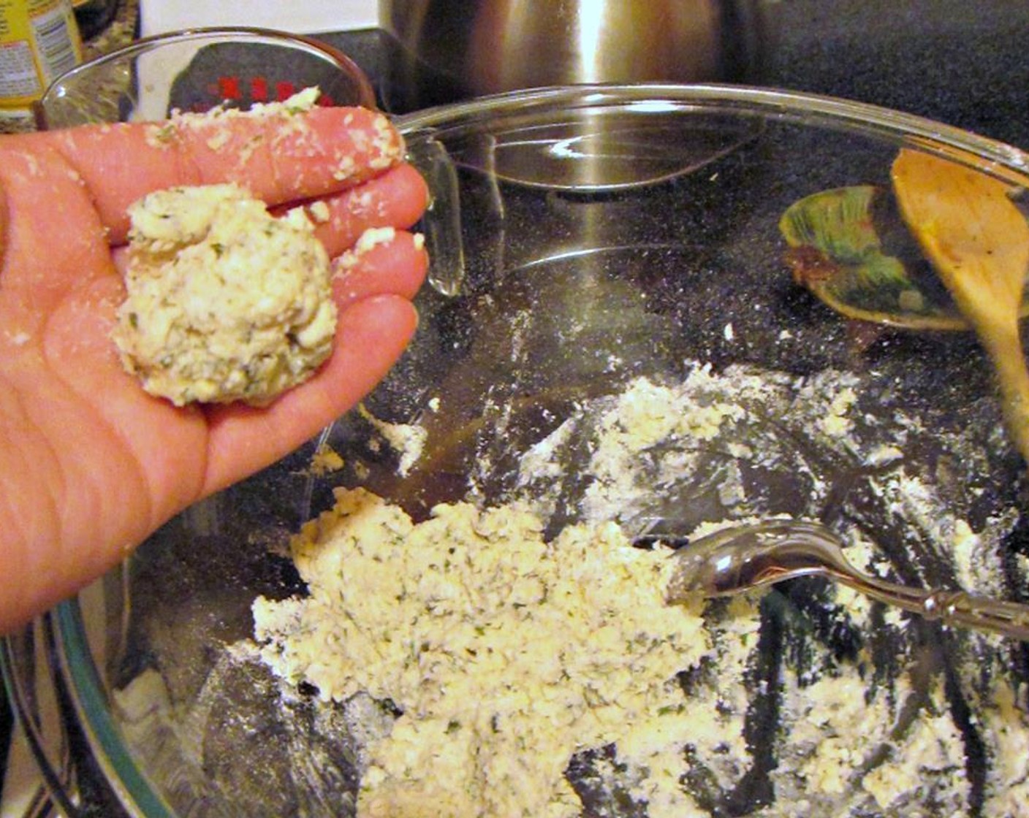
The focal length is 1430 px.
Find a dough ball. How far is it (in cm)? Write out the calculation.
Position in the image: (222, 297)
Edge pixels: (144, 196), (290, 386)
Apparent size = sqrt((290 - 144)^2 + (386 - 196)^2) = 240 px
True size ≈ 4.4 cm
Distance from the camera = focal length * true size / apparent size = 1430 * 4.4 / 240 = 26.2 cm
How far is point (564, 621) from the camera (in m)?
0.307
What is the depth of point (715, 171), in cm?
35.0
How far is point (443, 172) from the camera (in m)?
0.339
